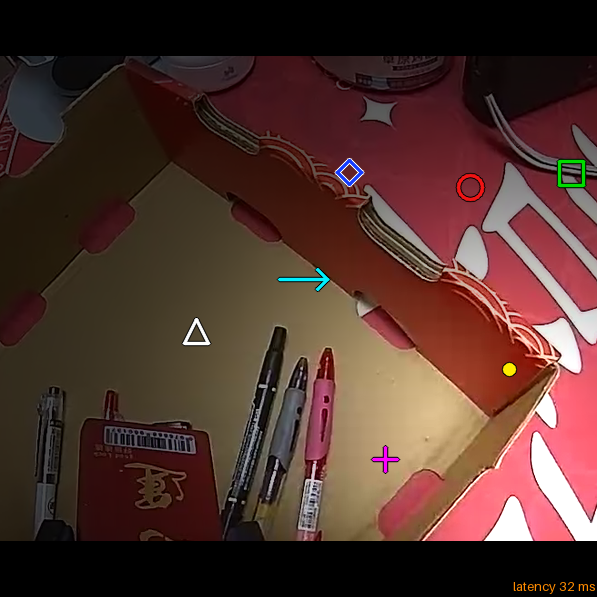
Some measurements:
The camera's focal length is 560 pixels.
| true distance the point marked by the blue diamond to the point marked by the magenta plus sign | 16.4 centimetres |
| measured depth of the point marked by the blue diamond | 33.0 centimetres |
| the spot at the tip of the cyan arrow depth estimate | 30.1 centimetres |
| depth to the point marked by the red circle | 31.9 centimetres |
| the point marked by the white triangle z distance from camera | 29.7 centimetres |
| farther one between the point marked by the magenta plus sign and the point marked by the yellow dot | the point marked by the magenta plus sign |
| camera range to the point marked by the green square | 31.7 centimetres |
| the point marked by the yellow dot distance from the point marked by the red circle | 14.0 centimetres |
